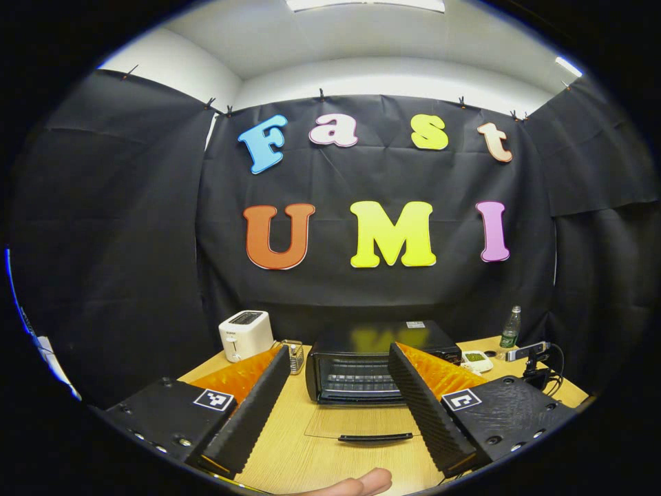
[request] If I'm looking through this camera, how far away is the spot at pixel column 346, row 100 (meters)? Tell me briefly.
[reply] Looks like 0.850m.
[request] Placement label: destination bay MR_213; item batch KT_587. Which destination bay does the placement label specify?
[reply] MR_213.
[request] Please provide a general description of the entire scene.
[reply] A wide fisheye view shows a gripper with two dark, ridged jaws reaching toward a table that holds several items, including a black oven-like appliance, a white toaster and a bottle. Black cloth hangs around the area, with large colourful letters attached to it. Part of a person's hand is visible at the bottom edge.
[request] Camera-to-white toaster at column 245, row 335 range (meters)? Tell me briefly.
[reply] 0.526m, roughly.
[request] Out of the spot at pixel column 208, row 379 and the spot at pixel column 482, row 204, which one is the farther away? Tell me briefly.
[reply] That would be the spot at pixel column 482, row 204.
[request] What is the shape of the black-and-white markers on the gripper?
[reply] Approximately square.
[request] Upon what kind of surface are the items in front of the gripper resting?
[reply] A light wooden tabletop.
